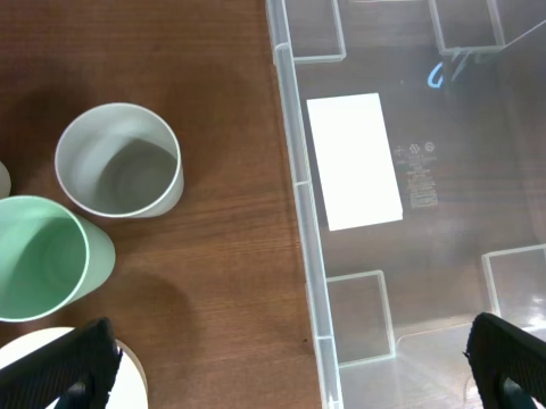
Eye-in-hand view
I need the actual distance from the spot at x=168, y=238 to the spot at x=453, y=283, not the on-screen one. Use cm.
26.2 centimetres

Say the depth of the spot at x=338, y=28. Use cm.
36.3 centimetres

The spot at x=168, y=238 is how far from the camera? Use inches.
12.8 inches

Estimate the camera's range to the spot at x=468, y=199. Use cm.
34.7 centimetres

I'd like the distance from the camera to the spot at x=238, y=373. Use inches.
12.2 inches

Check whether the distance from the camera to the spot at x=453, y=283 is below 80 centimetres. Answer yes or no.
yes

